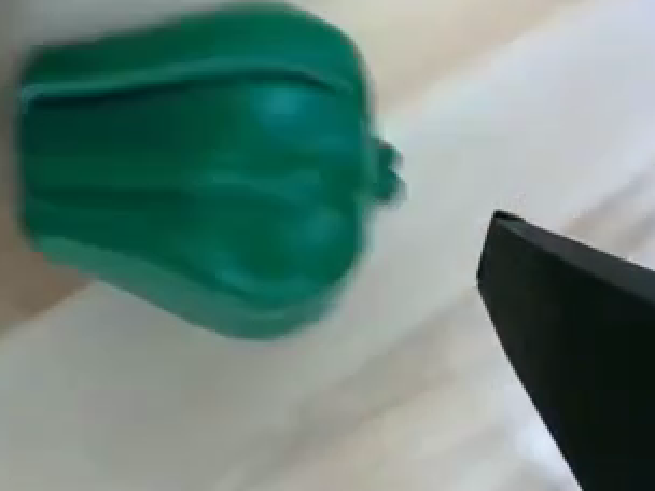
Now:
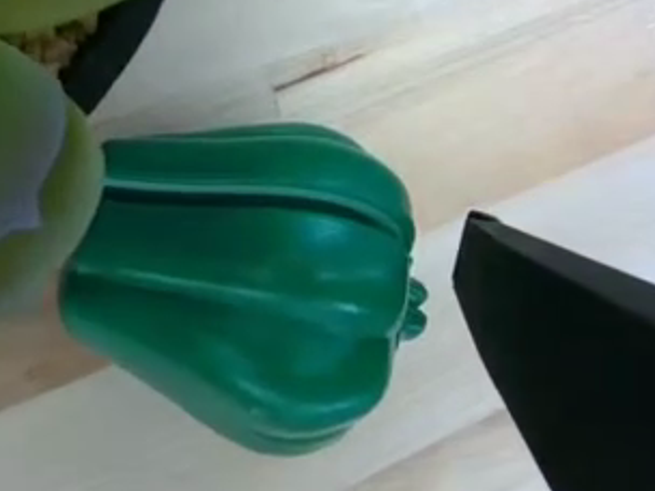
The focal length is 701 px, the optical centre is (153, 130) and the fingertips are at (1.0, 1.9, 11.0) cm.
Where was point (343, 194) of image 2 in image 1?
[290, 60]
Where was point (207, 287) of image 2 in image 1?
[167, 180]
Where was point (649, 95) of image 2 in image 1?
out of view
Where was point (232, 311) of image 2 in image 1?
[196, 201]
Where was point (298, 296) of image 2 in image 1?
[258, 172]
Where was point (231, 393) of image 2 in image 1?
[210, 283]
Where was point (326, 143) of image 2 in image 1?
[276, 12]
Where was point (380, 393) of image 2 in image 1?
[355, 260]
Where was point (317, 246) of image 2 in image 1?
[271, 118]
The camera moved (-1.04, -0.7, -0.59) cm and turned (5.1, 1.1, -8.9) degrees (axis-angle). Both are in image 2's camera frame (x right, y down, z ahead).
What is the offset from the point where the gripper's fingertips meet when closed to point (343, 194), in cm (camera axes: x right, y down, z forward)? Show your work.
Match in image 1: (290, 60)
Lens distortion: small
Corrected for the turn = (290, 60) rotated by (-5.1, -1.1, 8.9) degrees = (280, 143)
Parallax in x = 280 - 343 = -63 px
Pixels from centre = 280 - 153 = 127 px
Depth = (focal length × move right - pixels from centre × move ahead) / parallax = (701 × (-1.04) - 127 × (-0.59)) / (-63) = (-729.04 - (-74.93)) / (-63) = -654.11 / (-63) = 10.4 cm
Right of the camera = (x - centre x) × depth / focal length = (343 - 153) × 10.4 / 701 = 2.8 cm
Down from the camera = (y - centre y) × depth / focal length = (194 - 130) × 10.4 / 701 = 0.9 cm
Offset = (right, down, depth) - fingertips = (2.8, 0.9, 10.4) - (1.0, 1.9, 11.0) = (1.8, -1.0, -0.6) cm
Between the fingers? maybe
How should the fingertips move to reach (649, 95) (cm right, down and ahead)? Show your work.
Match in image 1: out of view, so can't triangulate
Estimated depth ≈ 15.6 cm
Right of the camera ≈ 11.2 cm
Down from the camera ≈ -0.8 cm
Offset = (right, down, depth) - fingertips = (11.2, -0.8, 15.6) - (1.0, 1.9, 11.0) = (10.2, -2.7, 4.6) cm
Between the fingers? no
